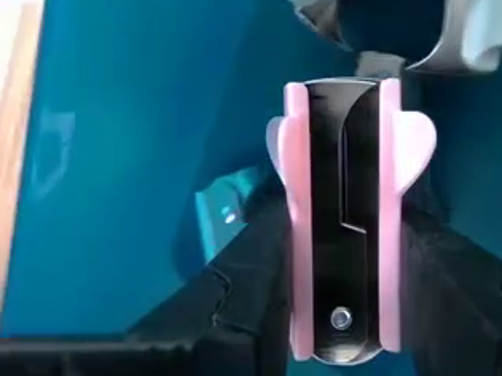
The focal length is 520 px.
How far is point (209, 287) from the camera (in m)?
0.07
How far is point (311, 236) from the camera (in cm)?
9.5
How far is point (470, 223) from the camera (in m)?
0.14
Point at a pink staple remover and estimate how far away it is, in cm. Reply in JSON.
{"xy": [351, 145], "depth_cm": 9.7}
